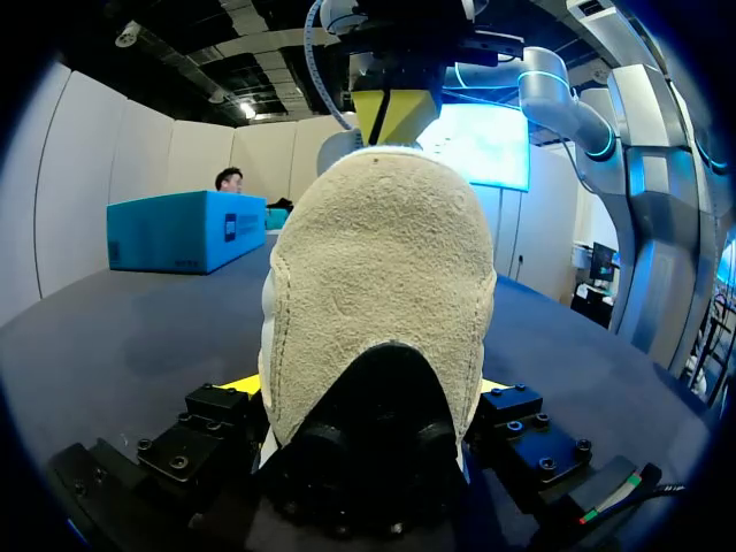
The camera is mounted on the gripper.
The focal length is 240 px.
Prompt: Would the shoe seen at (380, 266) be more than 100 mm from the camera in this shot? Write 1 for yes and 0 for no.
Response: 0

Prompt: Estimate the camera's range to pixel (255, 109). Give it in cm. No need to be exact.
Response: It's roughly 406 cm from the lens.

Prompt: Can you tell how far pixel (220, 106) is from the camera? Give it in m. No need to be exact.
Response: I'd say 3.45 m.

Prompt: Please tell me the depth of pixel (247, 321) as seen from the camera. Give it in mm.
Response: Somewhere near 218 mm.

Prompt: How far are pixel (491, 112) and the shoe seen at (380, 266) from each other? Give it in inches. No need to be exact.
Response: Somewhere around 77 in.

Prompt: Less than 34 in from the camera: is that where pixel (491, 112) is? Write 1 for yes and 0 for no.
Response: 0

